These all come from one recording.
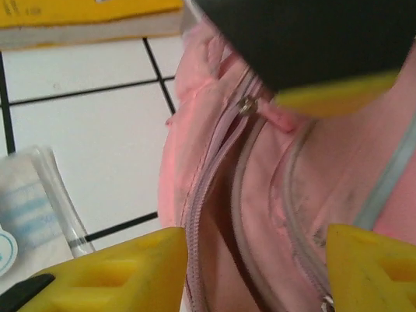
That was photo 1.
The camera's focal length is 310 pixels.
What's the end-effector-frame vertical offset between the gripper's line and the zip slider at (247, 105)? Nudge it 0.006 m up.
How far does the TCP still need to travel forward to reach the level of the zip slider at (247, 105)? It's 0.094 m.
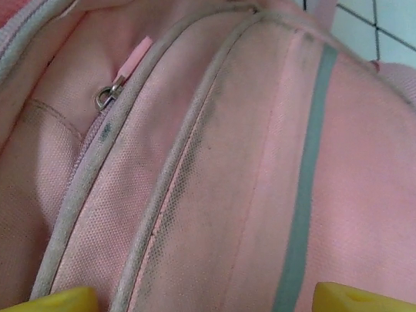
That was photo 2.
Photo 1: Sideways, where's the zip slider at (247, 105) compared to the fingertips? Roughly 0.003 m to the left for the zip slider at (247, 105).
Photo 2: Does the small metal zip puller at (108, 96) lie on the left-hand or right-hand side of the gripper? Easy: left.
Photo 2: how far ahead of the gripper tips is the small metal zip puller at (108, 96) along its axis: About 0.056 m.
